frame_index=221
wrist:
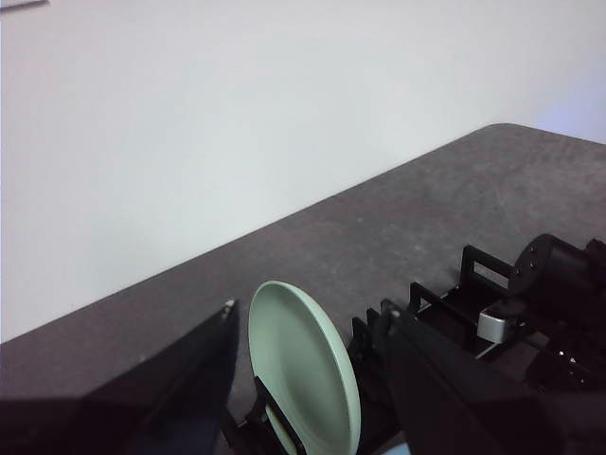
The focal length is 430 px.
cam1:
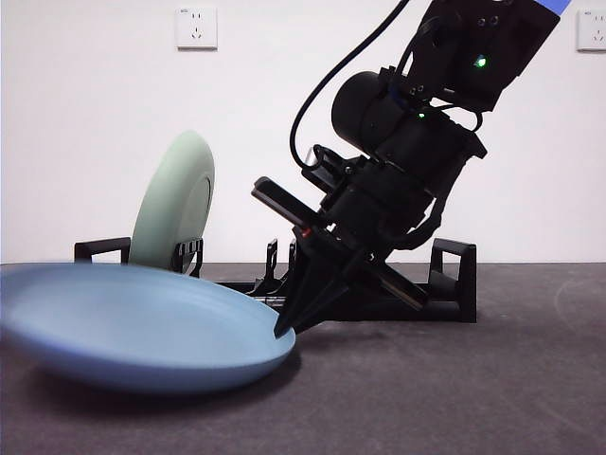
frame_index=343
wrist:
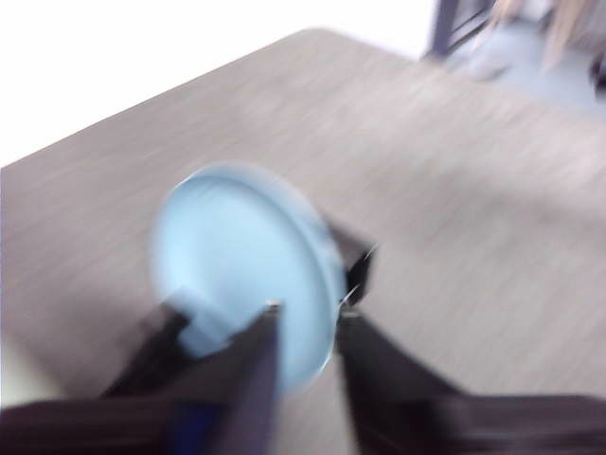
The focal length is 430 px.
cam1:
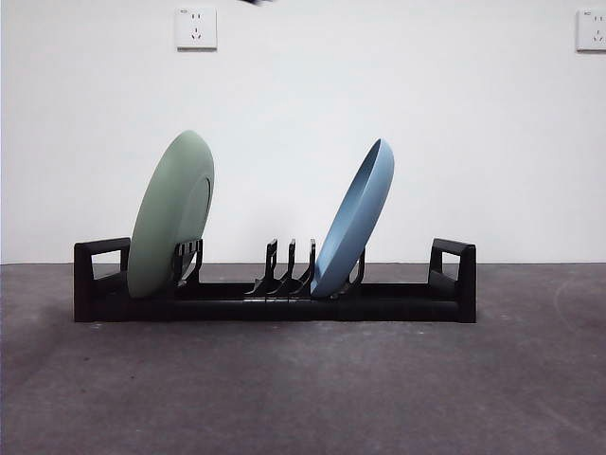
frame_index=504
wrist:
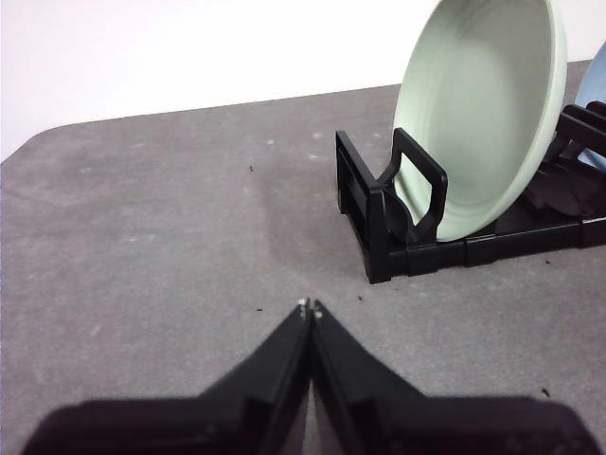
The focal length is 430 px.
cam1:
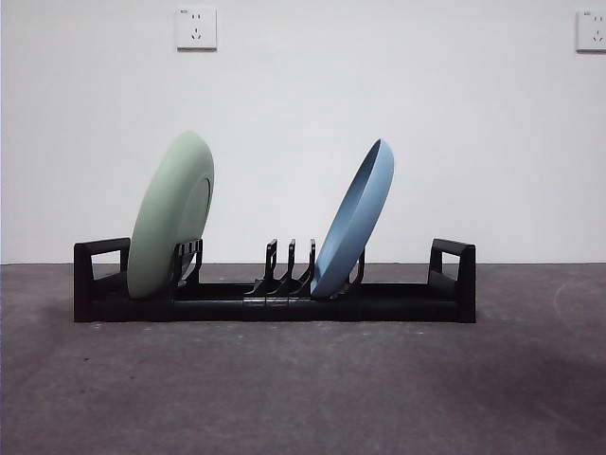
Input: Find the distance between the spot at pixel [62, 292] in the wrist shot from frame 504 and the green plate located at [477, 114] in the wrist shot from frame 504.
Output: 14.0 inches
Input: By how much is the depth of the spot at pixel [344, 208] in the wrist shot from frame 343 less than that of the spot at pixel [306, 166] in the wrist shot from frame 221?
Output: 13.5 inches
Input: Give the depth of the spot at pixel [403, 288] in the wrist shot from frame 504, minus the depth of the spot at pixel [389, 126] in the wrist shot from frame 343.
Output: -14.5 inches
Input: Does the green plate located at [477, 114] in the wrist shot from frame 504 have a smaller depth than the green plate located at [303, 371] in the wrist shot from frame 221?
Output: Yep
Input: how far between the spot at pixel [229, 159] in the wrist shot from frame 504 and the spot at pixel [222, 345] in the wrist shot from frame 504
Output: 12.2 inches
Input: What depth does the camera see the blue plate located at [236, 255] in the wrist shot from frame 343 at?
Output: 15.2 inches
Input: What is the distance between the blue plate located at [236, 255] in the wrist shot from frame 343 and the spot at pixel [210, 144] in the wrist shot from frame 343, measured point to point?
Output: 12.5 inches
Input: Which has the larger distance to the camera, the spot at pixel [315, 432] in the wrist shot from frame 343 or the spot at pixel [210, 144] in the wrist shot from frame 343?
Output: The spot at pixel [210, 144] in the wrist shot from frame 343
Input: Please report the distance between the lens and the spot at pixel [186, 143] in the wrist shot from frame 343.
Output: 25.8 inches
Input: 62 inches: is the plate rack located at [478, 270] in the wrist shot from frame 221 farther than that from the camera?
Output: Nope
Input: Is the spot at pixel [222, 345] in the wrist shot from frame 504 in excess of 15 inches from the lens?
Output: Nope
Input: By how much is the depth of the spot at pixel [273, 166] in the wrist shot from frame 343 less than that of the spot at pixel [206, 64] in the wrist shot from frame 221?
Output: 3.9 inches
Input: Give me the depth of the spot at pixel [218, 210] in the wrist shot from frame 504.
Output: 17.1 inches
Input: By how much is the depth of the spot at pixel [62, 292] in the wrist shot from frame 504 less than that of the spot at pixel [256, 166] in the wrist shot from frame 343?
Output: 10.9 inches
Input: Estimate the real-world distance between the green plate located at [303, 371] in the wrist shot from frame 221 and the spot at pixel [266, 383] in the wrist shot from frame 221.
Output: 2.3 inches
